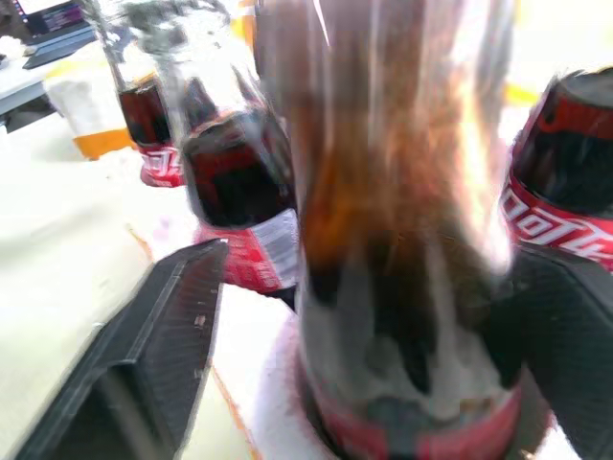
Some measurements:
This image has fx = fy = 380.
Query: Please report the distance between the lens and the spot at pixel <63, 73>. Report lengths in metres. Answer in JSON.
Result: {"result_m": 0.396}
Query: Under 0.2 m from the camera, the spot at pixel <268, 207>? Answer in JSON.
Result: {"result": true}
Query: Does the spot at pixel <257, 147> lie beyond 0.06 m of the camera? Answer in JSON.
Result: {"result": true}
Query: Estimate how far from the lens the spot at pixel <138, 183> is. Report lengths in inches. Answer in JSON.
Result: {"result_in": 8.4}
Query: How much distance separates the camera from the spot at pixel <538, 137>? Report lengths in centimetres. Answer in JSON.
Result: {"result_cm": 10.8}
